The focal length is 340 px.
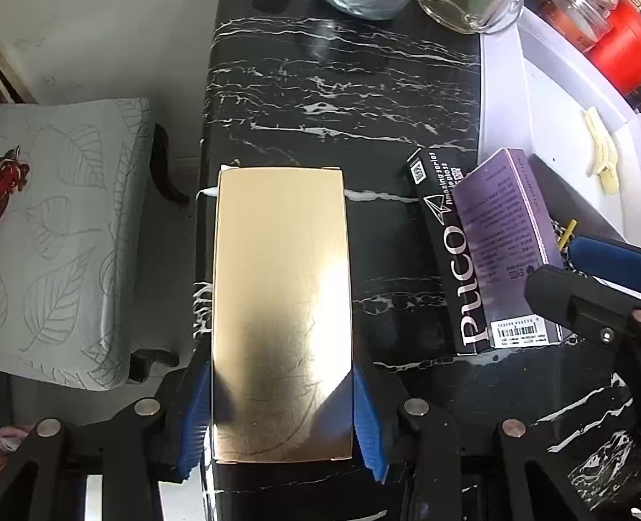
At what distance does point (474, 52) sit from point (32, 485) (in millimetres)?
387

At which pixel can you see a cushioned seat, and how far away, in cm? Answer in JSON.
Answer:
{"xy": [30, 239], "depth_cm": 37.1}

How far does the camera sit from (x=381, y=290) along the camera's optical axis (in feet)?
0.579

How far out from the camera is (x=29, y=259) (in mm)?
365

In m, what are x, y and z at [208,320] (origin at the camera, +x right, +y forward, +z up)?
(-0.054, 0.156, -0.029)

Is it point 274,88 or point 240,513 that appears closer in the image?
point 240,513

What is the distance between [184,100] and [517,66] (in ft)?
2.034

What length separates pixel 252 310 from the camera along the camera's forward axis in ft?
0.334

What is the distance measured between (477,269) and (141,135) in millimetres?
520

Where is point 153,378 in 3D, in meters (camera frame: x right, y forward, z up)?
(-0.431, 0.777, -0.316)

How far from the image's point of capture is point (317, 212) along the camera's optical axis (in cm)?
11.3

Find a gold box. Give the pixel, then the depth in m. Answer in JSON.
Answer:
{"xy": [282, 316], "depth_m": 0.103}

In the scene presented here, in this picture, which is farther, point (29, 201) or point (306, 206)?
point (29, 201)

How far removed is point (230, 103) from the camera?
183 millimetres

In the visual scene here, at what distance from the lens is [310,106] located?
19.4 cm

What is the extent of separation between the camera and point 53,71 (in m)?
0.418

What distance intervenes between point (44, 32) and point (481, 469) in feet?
2.336

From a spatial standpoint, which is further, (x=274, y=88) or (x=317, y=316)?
(x=274, y=88)

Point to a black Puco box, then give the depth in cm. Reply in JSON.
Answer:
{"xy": [442, 255], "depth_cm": 17.7}

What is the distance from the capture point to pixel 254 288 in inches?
4.08
